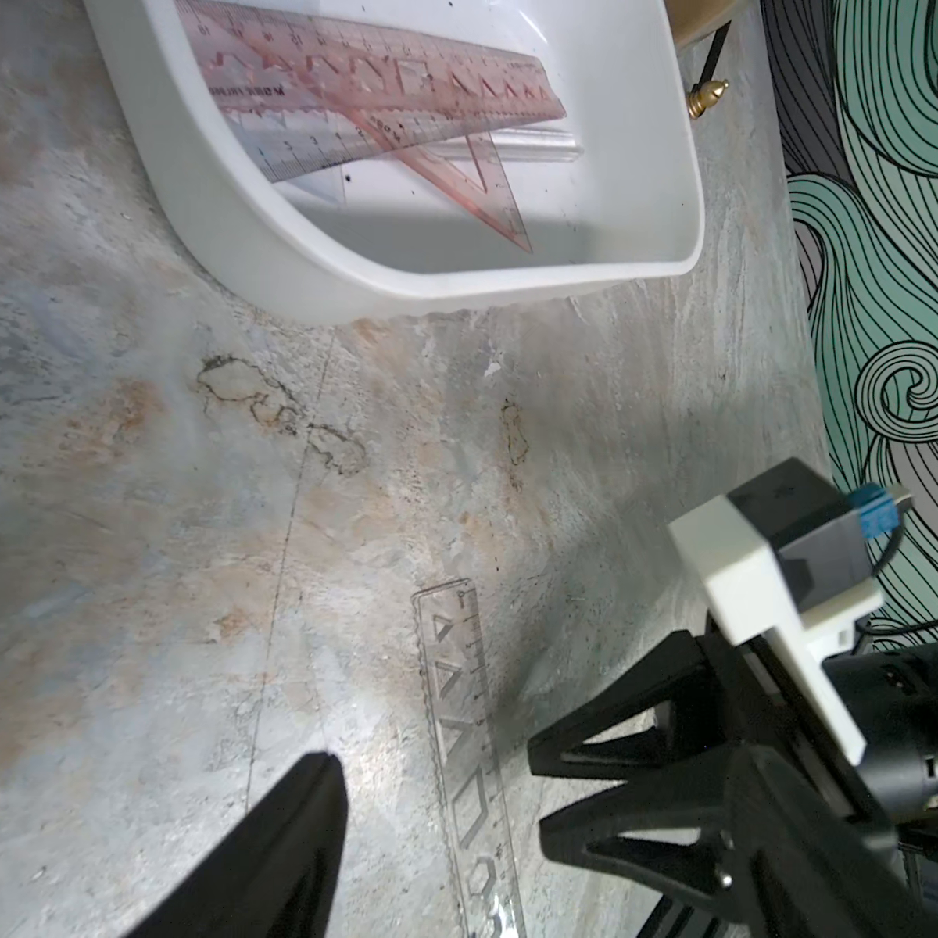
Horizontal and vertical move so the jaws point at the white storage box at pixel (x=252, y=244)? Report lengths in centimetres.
left by 6.7 cm; up by 7.8 cm

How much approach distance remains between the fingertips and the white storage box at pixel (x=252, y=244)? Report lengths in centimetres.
7.2 cm

